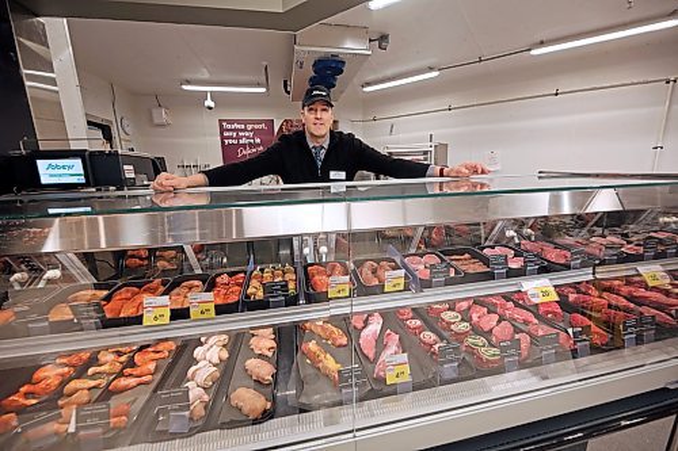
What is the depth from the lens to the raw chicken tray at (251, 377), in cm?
108.0
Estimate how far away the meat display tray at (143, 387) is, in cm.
101.0
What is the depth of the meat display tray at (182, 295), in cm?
123.2
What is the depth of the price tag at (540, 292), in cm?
112.3
